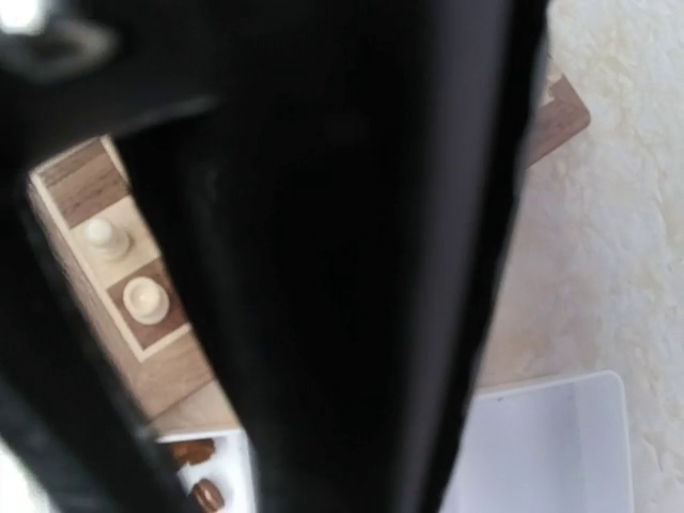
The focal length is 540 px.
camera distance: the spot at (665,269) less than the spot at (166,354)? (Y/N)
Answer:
N
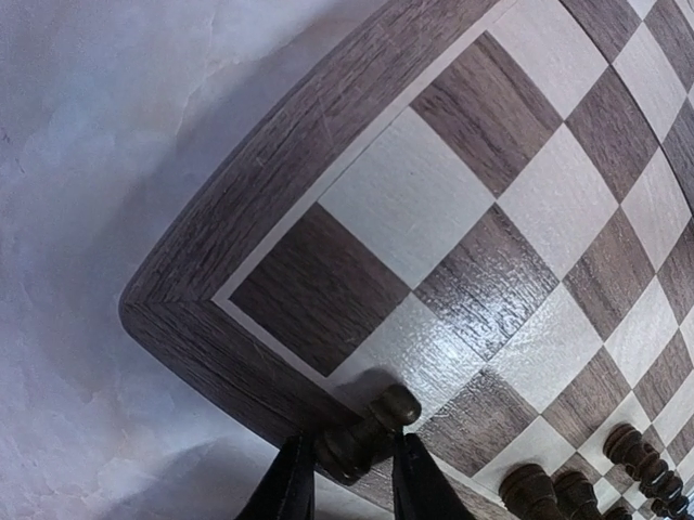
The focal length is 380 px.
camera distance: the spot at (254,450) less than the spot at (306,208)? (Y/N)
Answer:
N
